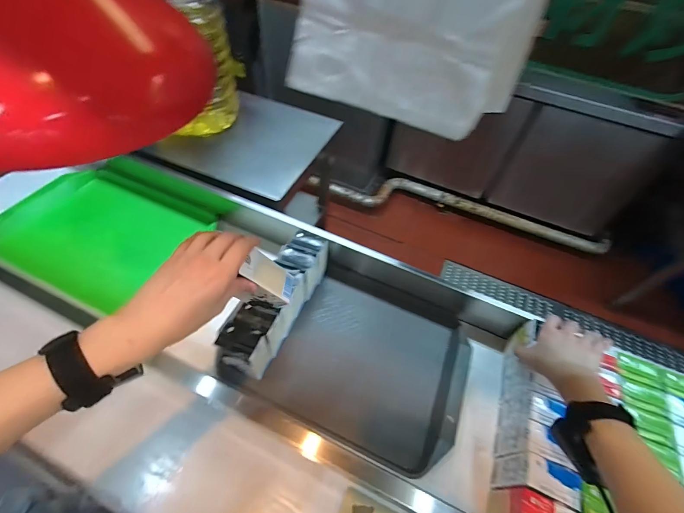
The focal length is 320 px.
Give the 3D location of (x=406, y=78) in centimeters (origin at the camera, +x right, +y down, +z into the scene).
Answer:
(6.0, -16.6, 29.9)

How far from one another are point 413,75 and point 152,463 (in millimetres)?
706

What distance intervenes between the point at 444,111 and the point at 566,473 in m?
0.458

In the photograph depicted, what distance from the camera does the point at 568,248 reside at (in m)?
1.561

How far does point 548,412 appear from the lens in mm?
433

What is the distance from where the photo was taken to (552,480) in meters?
0.401

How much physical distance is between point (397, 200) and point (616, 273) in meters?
1.039

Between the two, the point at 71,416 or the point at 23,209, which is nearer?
the point at 71,416

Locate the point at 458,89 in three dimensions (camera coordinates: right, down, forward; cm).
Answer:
(10.4, -14.9, 28.6)

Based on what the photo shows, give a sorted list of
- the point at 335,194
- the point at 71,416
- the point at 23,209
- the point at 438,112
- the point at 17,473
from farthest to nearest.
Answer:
the point at 335,194, the point at 23,209, the point at 71,416, the point at 17,473, the point at 438,112

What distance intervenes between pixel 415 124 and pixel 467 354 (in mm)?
417

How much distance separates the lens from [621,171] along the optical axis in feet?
4.800

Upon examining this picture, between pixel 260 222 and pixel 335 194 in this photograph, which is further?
pixel 335 194

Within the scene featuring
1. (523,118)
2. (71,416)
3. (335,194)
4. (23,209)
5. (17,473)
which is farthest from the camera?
(335,194)

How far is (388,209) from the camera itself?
68.13 inches

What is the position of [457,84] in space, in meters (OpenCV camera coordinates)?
(0.102, -0.152, 0.285)

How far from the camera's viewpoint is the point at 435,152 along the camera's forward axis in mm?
1617

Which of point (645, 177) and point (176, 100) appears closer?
point (176, 100)

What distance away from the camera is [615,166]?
1.490 meters

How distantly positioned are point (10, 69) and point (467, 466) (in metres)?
0.708

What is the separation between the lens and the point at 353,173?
5.569 feet

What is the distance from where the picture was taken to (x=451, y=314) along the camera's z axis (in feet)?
2.220

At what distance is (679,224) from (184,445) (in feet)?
5.617
